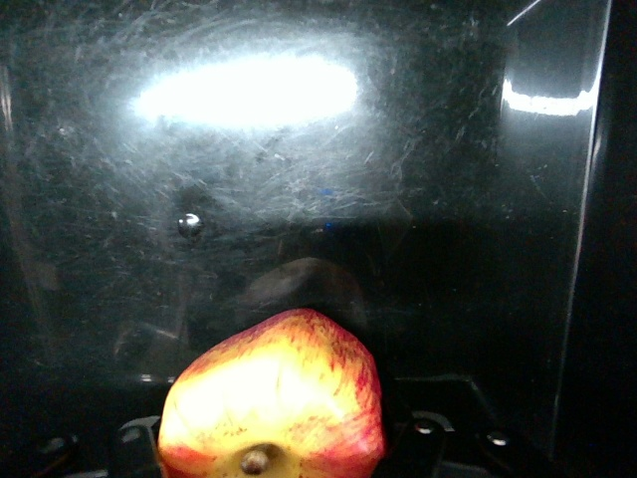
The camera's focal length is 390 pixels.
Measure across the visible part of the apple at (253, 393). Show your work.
Actual size ≈ 6.5 cm
Endpoints: (168, 393), (381, 393)
Size in pixels = 381 − 168 = 213 px
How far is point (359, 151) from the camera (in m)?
0.141
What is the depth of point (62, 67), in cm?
13.9
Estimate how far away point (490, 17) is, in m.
0.131
